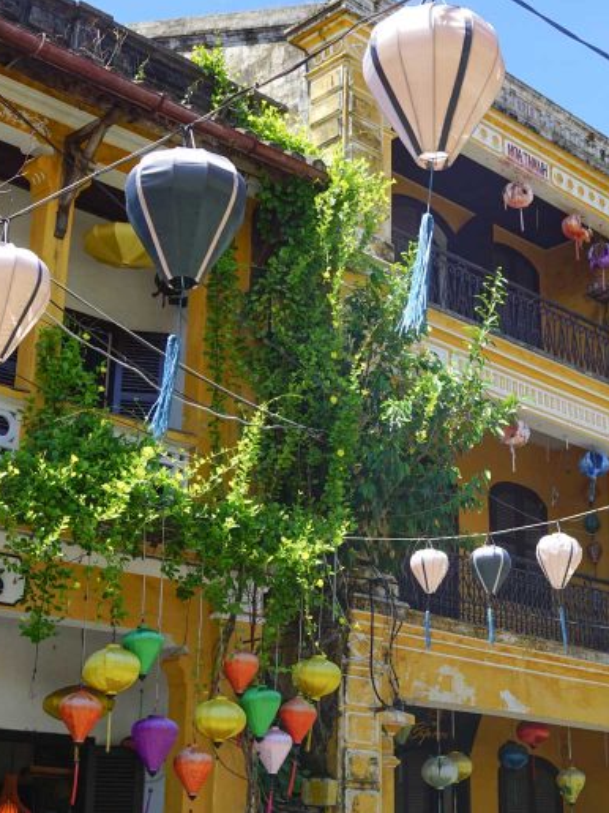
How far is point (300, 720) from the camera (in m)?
9.352
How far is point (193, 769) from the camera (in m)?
8.812
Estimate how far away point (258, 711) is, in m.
8.977
